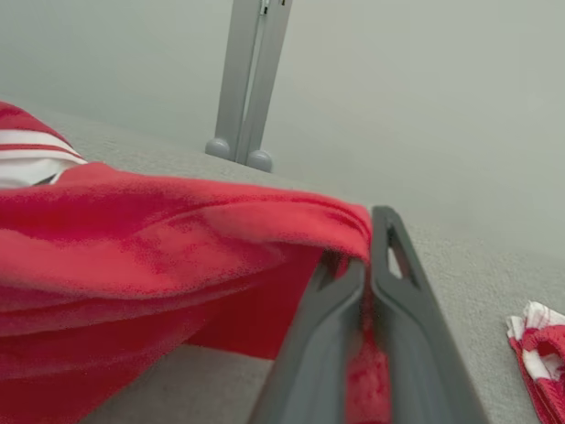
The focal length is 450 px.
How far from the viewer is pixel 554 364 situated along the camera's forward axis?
271mm

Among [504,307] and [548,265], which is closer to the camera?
[504,307]

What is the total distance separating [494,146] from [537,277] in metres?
0.32

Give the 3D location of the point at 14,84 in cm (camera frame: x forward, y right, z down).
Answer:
(77.7, -42.9, -20.6)

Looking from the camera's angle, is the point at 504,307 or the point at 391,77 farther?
the point at 391,77

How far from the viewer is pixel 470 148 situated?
654 mm

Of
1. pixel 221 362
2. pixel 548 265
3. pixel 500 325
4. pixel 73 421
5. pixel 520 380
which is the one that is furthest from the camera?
pixel 548 265

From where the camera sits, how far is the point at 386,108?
0.66 metres

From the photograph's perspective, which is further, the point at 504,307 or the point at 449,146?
the point at 449,146

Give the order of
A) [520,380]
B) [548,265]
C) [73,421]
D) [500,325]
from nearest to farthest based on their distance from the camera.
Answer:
[73,421], [520,380], [500,325], [548,265]

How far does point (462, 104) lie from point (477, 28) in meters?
0.11

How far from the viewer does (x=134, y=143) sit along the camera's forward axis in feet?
1.44

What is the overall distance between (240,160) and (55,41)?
329mm

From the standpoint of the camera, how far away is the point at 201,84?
27.78 inches

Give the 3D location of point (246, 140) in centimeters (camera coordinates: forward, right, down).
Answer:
(74.1, -5.6, -11.6)

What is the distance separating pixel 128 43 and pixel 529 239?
2.308 feet

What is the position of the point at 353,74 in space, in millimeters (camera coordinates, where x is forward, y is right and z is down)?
(642, 102, -200)

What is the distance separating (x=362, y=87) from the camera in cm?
64.8

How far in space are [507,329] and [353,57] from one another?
1.463 ft

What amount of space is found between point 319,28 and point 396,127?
18.3 cm

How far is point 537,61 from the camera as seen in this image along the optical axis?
0.57 metres

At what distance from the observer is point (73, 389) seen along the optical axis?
206mm

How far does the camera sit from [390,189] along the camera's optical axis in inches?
28.29
